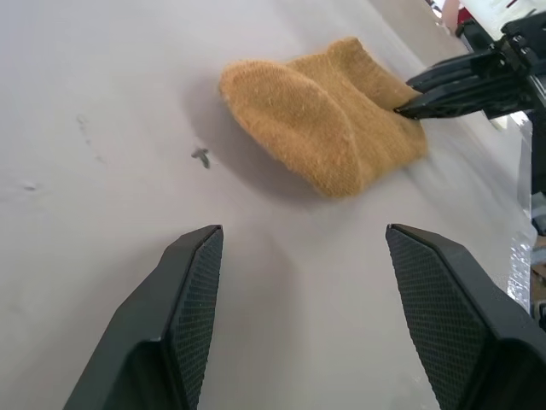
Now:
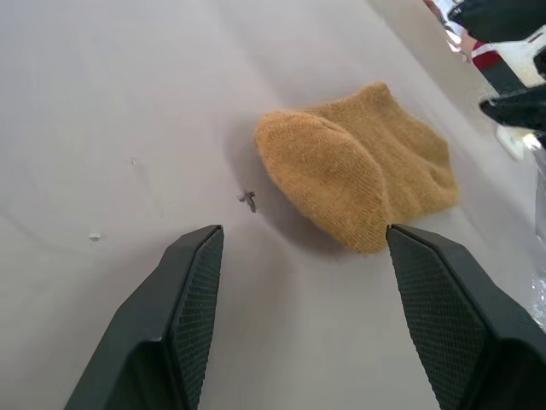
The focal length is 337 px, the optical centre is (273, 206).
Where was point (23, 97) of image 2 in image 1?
out of view
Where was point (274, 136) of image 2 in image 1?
[242, 82]
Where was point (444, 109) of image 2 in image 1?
hidden
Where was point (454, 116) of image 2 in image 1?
hidden
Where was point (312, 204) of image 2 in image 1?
[283, 148]
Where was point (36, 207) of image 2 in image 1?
out of view
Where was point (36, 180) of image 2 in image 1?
out of view
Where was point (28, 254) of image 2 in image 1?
out of view
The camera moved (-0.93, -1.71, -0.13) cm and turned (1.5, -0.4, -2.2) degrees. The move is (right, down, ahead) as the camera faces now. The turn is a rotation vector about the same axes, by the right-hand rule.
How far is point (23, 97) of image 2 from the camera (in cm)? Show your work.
Same point in image 1: out of view, so can't triangulate
Depth by eye ≈ 9.3 cm
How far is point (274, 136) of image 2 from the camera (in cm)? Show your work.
Same point in image 1: (242, 82)
Lens distortion: small
Corrected for the turn = (242, 82) rotated by (-1.5, 0.4, 2.2) degrees = (249, 91)
Parallax in y = 91 - 136 = -45 px
Pixels from centre = 91 - 206 = -115 px
Depth = (focal length · move down - pixels from centre · move ahead) / parallax = (337 · (-1.71) - (-115) · (-0.13)) / (-45) = (-576.27 - 14.95) / (-45) = -591.22 / (-45) = 13.1 cm
